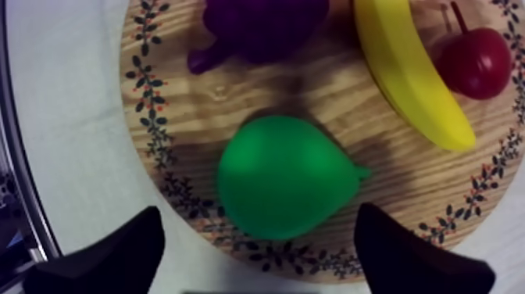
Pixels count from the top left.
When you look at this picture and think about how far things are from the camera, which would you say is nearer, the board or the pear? the pear
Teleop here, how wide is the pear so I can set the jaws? 6.3 cm
